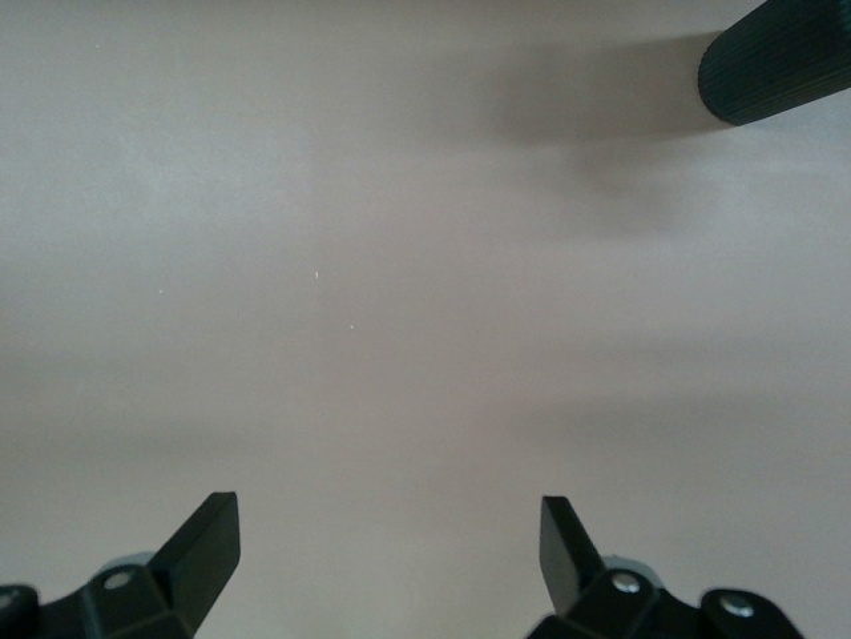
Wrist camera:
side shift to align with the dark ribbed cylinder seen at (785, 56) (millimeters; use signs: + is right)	+280
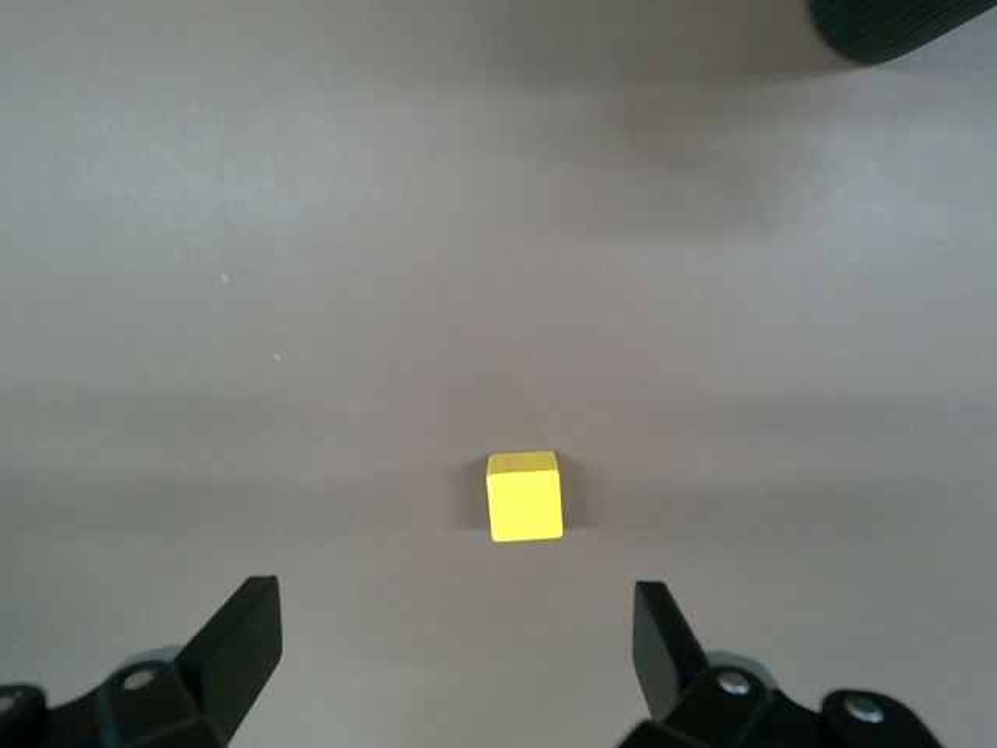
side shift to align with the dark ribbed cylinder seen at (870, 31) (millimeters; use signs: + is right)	+233
